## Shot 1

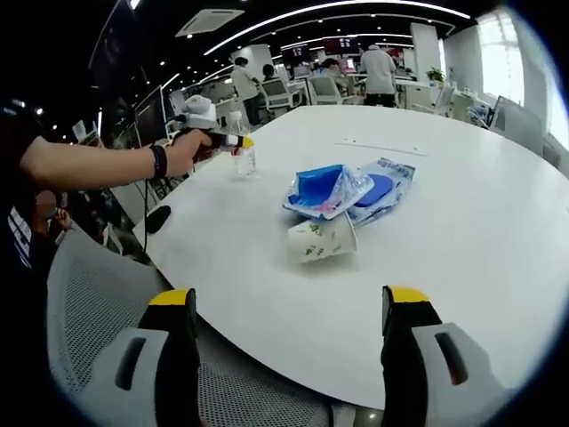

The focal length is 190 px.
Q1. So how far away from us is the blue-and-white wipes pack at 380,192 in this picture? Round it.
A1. 32 cm.

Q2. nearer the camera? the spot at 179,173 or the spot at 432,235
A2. The spot at 432,235.

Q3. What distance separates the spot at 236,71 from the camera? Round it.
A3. 266 cm.

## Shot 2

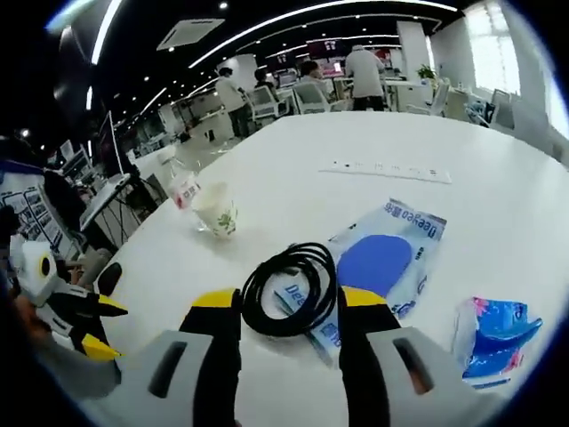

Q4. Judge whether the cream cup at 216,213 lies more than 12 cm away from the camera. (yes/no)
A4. Yes.

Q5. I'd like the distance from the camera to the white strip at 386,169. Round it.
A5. 35 cm.

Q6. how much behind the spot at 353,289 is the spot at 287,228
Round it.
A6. 19 cm.

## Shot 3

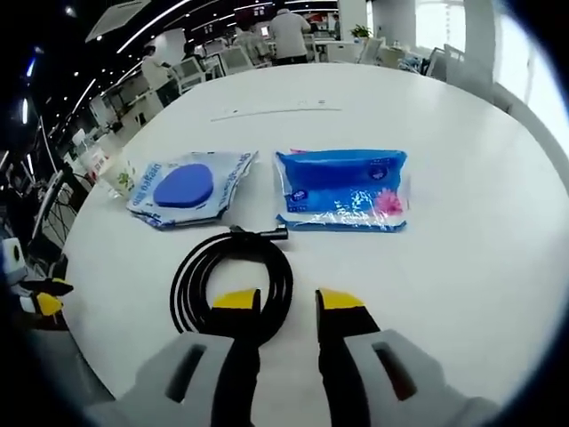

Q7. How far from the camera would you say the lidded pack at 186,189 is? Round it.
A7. 22 cm.

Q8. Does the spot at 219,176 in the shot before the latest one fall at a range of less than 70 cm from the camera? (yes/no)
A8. Yes.

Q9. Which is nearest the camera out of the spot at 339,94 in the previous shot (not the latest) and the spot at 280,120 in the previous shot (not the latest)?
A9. The spot at 280,120 in the previous shot (not the latest).

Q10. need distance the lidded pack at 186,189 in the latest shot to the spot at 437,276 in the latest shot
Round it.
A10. 30 cm.

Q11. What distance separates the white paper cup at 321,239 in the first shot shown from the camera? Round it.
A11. 23 cm.

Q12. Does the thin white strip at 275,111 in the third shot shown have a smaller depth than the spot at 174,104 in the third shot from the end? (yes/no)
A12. Yes.

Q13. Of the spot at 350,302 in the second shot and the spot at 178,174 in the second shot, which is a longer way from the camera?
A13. The spot at 178,174 in the second shot.

